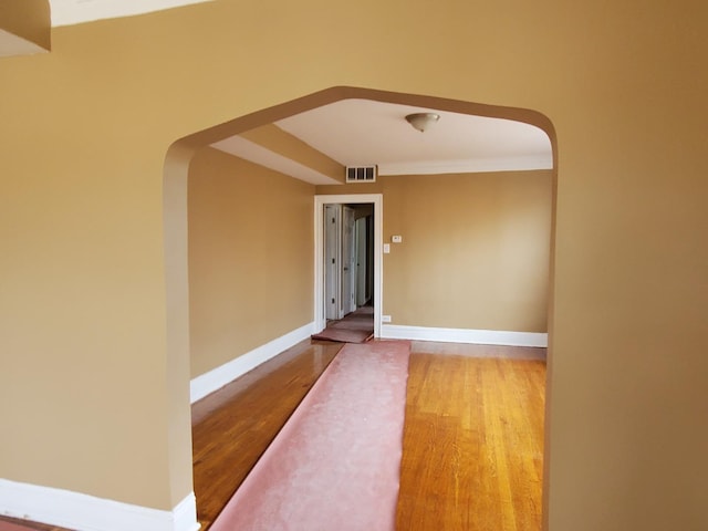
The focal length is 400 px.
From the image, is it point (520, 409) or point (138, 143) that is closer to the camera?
point (138, 143)

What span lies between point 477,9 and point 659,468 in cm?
162

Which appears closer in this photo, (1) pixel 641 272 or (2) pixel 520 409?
(1) pixel 641 272

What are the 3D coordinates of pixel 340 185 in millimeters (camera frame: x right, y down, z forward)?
(-200, -1159, 5785)

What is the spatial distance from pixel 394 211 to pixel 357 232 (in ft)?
9.51

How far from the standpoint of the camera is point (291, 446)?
8.94 feet

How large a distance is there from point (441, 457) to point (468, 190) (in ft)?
12.2

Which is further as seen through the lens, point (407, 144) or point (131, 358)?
point (407, 144)

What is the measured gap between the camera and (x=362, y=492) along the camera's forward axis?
2215 mm

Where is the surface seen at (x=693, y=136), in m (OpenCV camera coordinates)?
(1.02, -0.39, 1.21)

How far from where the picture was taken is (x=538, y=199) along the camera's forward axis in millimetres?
5172

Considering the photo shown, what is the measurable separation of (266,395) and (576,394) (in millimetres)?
2857

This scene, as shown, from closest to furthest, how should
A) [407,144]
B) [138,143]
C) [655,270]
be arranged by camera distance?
[655,270] < [138,143] < [407,144]

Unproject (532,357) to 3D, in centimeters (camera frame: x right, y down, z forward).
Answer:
(216, 112, 484)

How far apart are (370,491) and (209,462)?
1.04 meters

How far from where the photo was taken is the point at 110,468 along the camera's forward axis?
1848 mm

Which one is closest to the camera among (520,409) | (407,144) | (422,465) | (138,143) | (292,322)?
(138,143)

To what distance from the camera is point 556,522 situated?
1.36 metres

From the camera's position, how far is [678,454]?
126 centimetres

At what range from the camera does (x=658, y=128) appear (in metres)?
1.23

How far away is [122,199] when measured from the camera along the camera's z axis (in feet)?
5.77

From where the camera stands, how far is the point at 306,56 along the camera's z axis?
1519 millimetres

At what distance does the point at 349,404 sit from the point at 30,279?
2.41m
